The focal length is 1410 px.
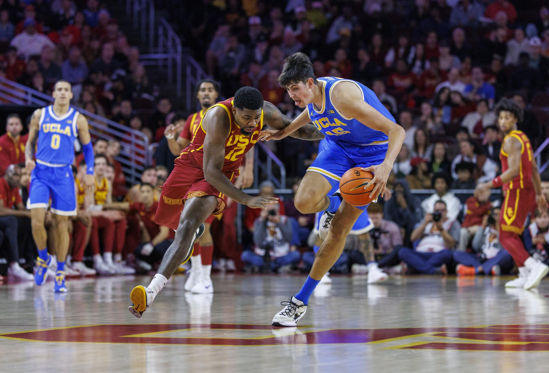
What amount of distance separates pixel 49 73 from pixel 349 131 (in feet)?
63.0

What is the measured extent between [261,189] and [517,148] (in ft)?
21.5

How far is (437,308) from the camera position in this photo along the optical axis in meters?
10.2

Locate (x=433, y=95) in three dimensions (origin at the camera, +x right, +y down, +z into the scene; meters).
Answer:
(2.96, -1.70, 26.25)

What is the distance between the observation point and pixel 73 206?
14.3 metres

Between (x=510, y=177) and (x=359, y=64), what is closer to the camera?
(x=510, y=177)

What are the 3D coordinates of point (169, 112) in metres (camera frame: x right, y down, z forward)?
(-1.99, -1.40, 26.66)

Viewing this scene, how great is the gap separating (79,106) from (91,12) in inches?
225

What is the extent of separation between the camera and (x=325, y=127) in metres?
9.32

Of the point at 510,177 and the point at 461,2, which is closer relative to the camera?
the point at 510,177

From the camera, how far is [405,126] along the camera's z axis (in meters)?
23.8

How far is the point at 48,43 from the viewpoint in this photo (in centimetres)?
2872

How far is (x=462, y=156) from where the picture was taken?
21453mm

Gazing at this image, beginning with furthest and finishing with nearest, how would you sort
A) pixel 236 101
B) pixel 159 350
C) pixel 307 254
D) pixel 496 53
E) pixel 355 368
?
1. pixel 496 53
2. pixel 307 254
3. pixel 236 101
4. pixel 159 350
5. pixel 355 368

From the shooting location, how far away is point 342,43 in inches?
1133

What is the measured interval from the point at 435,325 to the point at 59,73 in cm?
2068

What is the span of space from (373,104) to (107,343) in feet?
9.95

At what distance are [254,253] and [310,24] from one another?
998cm

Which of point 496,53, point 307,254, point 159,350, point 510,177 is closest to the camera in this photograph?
point 159,350

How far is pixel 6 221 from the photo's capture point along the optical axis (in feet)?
57.6

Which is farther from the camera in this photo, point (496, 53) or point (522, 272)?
point (496, 53)

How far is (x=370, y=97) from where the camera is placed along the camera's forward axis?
30.0ft

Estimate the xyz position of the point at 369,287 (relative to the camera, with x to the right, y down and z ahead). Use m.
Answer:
(0.99, 1.05, 14.70)
